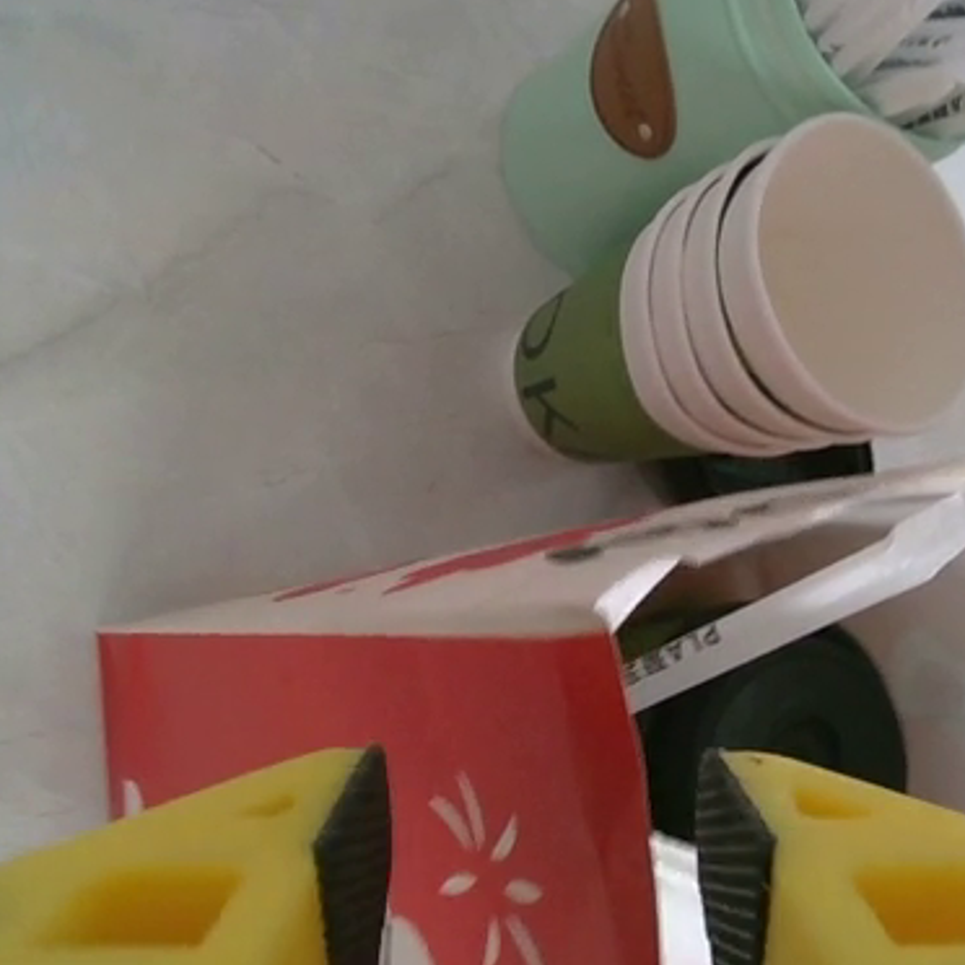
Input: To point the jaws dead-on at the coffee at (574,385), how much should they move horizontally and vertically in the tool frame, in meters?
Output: 0.012 m to the right, then 0.065 m down
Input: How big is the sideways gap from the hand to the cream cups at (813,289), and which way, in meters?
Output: 0.082 m to the right
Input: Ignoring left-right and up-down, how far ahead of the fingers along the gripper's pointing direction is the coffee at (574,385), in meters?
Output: about 0.238 m
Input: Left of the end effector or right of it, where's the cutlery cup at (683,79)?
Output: right
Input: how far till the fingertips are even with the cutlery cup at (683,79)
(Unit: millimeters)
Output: about 260 mm
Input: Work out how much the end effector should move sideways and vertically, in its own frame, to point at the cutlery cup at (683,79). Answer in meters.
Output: 0.045 m to the right, then 0.029 m up
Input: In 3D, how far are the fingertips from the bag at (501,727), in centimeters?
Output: about 1.1 cm
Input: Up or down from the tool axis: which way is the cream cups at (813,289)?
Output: down
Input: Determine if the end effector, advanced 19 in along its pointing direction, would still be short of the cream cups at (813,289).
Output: no
